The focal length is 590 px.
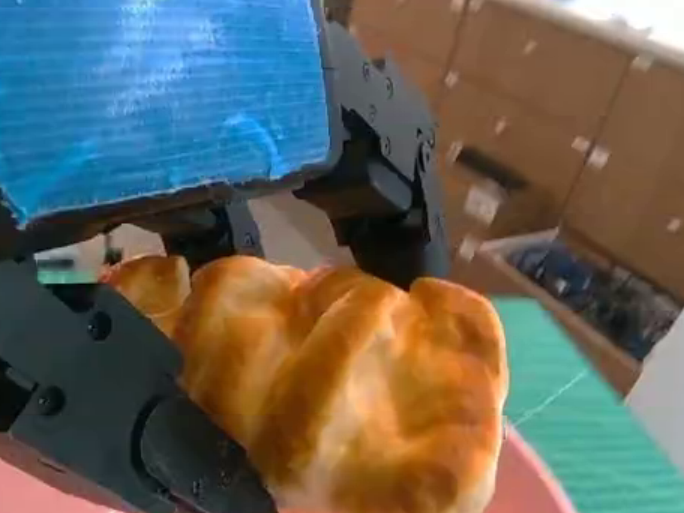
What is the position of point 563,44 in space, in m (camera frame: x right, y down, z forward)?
(0.643, -0.617, 1.728)

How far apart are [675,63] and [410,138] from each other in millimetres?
1642

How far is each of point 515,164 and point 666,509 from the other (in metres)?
1.658

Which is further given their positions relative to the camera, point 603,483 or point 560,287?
point 560,287

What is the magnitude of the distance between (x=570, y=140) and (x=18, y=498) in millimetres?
1782

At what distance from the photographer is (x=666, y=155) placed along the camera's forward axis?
1523 millimetres

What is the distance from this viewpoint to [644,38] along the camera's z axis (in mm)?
1551

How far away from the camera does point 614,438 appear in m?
0.373

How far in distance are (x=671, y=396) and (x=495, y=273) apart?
74.1cm

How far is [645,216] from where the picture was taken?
5.181ft

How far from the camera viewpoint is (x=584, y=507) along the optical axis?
31.6 cm

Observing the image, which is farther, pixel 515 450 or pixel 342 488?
pixel 515 450

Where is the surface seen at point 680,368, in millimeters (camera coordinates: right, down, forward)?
(482, 159, 832)

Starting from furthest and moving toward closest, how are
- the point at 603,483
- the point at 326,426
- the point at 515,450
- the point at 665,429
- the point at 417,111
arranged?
the point at 665,429, the point at 603,483, the point at 515,450, the point at 417,111, the point at 326,426

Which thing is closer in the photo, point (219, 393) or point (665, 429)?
point (219, 393)

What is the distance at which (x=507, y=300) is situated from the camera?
0.496 m

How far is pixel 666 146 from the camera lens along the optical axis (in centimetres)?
152.2

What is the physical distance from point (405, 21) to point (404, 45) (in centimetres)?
8.4

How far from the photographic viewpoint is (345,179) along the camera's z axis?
0.130 meters

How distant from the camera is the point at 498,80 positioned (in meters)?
1.907

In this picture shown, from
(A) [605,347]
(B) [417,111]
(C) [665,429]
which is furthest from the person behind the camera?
(A) [605,347]

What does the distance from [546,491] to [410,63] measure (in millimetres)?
2166

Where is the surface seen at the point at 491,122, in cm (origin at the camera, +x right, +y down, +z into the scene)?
(48.9, -43.9, 194.7)
